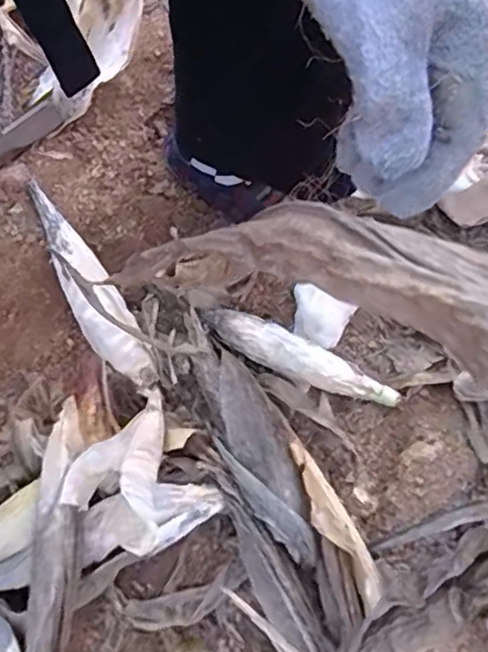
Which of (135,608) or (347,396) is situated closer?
(135,608)

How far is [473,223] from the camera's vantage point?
0.72 m

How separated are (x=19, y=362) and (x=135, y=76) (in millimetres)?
342

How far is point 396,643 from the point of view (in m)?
0.35

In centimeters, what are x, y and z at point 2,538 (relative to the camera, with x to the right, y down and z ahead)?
(-19.3, 16.6, 54.0)

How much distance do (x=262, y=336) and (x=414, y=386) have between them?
0.520 ft

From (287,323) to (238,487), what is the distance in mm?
189

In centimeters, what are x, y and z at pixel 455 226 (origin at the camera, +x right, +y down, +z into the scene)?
(24.7, -11.8, 72.4)

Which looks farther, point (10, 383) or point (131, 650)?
point (10, 383)

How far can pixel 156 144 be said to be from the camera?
697mm

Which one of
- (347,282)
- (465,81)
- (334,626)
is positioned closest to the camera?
(347,282)

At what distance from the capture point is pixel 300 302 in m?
0.67

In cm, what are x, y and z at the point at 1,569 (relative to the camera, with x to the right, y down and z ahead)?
(-19.1, 18.8, 53.6)

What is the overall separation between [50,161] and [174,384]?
0.28 m

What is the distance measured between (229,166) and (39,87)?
0.25 m

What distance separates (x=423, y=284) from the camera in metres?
0.13

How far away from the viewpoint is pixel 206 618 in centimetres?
54.2

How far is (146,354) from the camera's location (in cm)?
63.4

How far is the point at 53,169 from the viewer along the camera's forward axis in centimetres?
66.8

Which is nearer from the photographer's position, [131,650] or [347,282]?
[347,282]

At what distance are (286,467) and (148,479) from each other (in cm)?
11.9

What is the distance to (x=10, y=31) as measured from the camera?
60.6cm

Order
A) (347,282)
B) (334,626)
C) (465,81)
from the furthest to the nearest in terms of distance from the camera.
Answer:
1. (334,626)
2. (465,81)
3. (347,282)
